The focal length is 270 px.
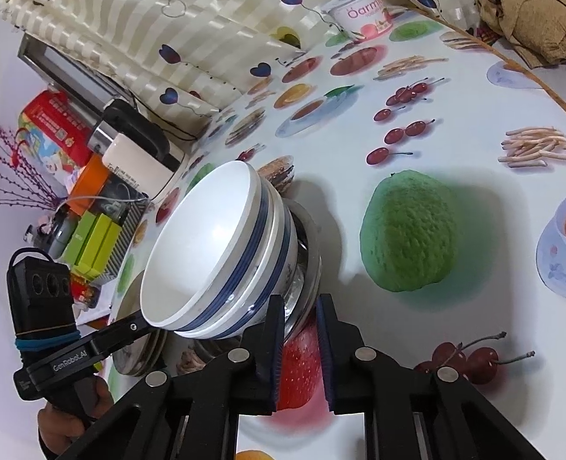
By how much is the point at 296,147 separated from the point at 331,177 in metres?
0.085

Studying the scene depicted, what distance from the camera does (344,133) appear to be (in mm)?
257

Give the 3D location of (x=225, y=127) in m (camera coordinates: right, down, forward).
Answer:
(-0.127, -0.225, 0.550)

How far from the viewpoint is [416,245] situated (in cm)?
15.1

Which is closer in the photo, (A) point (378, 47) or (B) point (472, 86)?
(B) point (472, 86)

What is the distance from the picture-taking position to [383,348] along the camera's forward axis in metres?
0.133

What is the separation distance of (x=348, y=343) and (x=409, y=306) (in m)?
0.073

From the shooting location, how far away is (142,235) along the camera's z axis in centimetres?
55.0

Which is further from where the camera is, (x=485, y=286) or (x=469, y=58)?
(x=469, y=58)

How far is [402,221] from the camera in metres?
0.166

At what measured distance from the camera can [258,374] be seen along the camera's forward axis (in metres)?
0.074

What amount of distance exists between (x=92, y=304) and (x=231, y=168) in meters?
0.728

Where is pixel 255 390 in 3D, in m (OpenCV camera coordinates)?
(-0.008, 0.046, 0.067)

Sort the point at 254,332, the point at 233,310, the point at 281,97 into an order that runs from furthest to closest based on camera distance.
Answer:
the point at 281,97
the point at 233,310
the point at 254,332

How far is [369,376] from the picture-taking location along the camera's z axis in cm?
6.6

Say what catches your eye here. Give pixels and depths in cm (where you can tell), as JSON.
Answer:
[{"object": "bowls", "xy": [218, 251]}, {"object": "yoghurt cup", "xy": [360, 14], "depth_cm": 31.8}]

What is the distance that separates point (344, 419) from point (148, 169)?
0.580 m

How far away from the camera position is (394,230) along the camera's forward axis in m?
0.167
